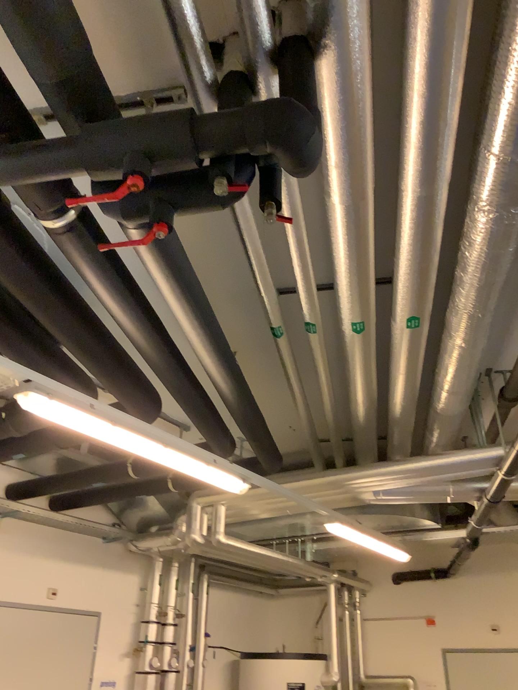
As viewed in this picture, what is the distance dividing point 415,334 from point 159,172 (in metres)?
2.00

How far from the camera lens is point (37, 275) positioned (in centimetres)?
213

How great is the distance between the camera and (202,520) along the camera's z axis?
4867 mm

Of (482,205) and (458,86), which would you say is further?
(482,205)

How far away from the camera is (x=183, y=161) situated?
1376 millimetres

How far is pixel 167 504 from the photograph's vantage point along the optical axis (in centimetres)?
476

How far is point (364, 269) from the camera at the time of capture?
2.54m

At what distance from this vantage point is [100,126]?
4.71 ft

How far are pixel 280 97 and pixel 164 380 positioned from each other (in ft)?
4.73

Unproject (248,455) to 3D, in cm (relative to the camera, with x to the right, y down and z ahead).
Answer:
(-6, 74, 360)

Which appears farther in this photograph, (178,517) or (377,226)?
(178,517)

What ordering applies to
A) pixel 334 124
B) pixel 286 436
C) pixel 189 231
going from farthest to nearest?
pixel 286 436 → pixel 189 231 → pixel 334 124

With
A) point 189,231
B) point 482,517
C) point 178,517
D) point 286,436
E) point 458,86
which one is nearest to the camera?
point 458,86

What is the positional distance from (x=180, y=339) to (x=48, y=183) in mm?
946

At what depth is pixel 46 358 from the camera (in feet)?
8.50

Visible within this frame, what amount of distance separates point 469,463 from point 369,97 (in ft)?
9.62

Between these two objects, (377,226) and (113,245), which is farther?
(377,226)

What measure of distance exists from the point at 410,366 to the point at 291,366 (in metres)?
0.72

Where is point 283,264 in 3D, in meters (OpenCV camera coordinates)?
(0.11, -0.32, 2.51)

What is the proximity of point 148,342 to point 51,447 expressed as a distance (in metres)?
1.64

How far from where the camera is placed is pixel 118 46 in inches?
73.9

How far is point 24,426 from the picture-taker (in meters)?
3.24

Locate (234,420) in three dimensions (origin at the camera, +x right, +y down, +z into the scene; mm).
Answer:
(-127, 452, 3148)
